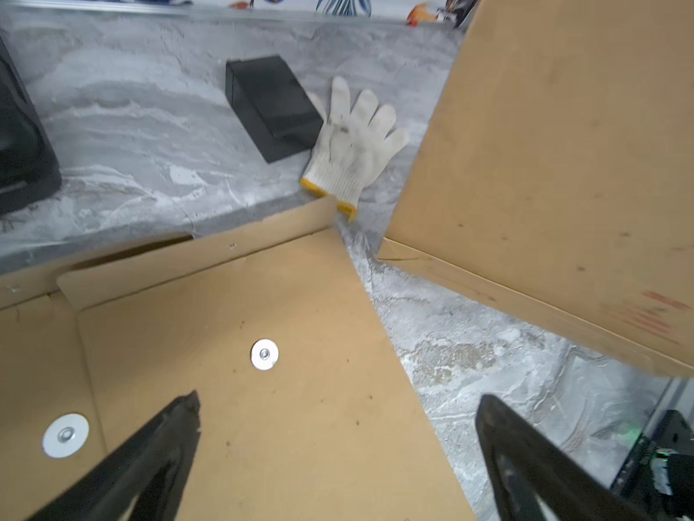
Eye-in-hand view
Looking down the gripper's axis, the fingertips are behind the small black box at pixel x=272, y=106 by 30.1 centimeters.
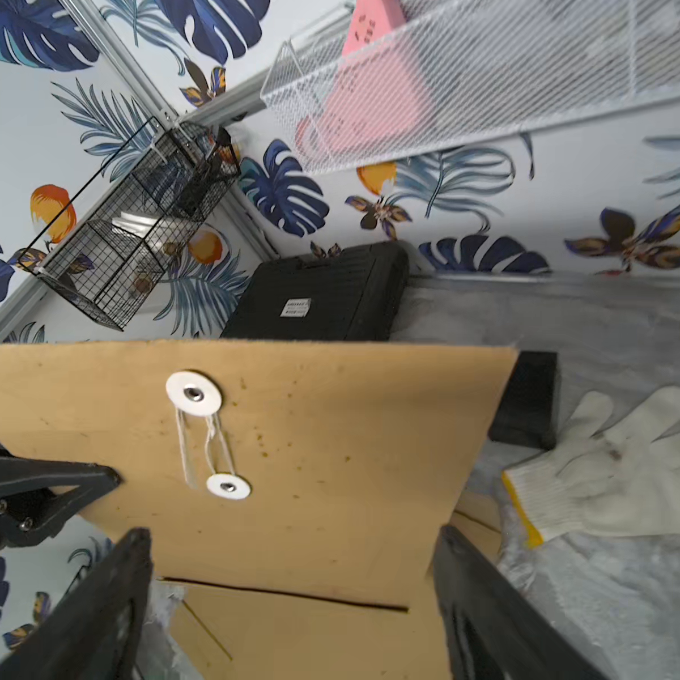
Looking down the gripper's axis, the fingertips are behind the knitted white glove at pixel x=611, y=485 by 22.3 centimeters.
